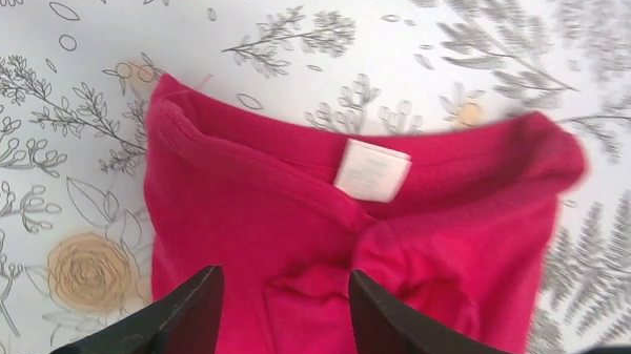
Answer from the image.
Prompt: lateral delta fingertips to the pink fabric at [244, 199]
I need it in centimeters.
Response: left by 1.7 centimeters

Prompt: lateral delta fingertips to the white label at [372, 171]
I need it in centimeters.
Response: right by 3.8 centimeters

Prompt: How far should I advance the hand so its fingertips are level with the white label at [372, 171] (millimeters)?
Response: about 48 millimeters

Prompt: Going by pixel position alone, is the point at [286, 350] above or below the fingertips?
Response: below

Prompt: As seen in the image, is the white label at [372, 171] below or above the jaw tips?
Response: above

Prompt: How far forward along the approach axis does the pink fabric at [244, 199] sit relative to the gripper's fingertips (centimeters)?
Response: about 4.0 centimeters

